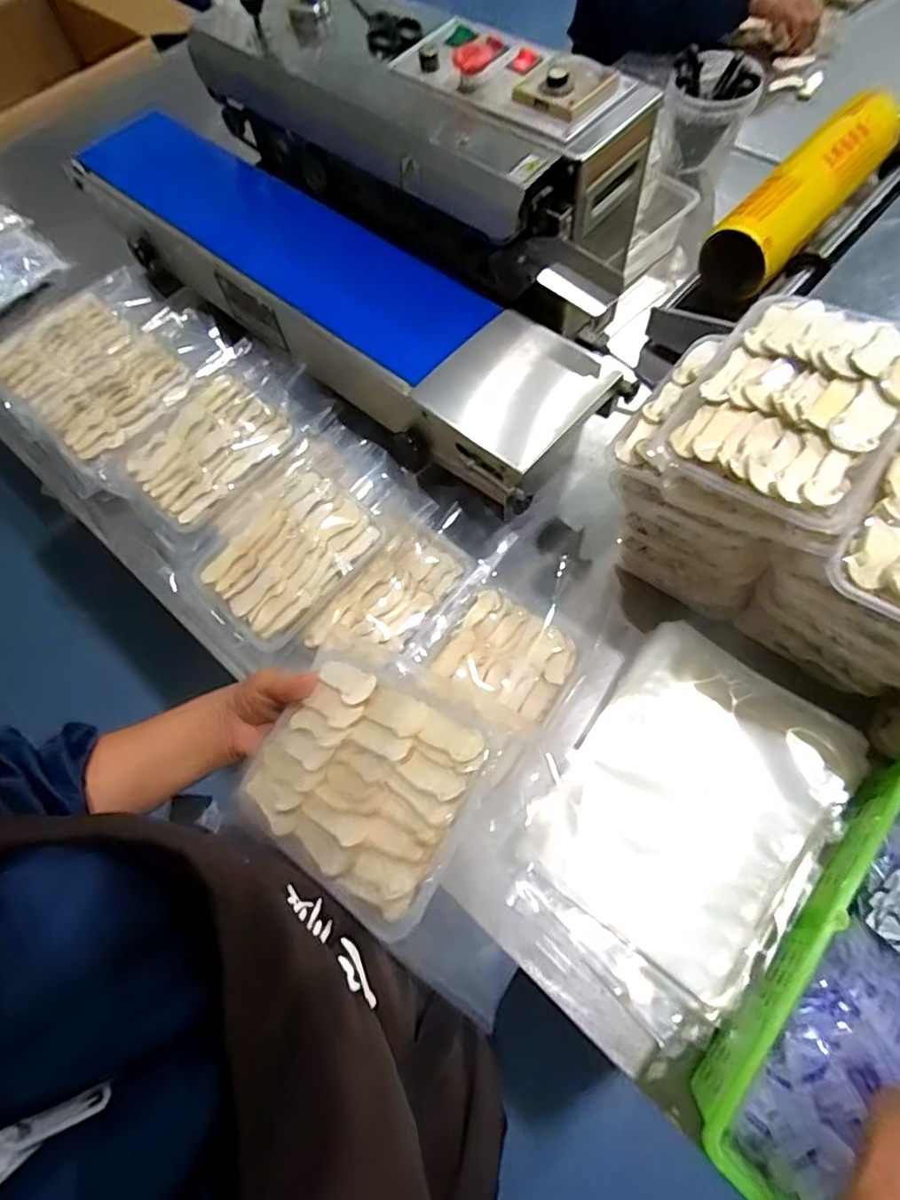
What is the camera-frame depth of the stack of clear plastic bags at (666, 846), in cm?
50.1
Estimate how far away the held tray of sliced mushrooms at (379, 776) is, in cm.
38.3
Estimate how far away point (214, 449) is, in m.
0.65
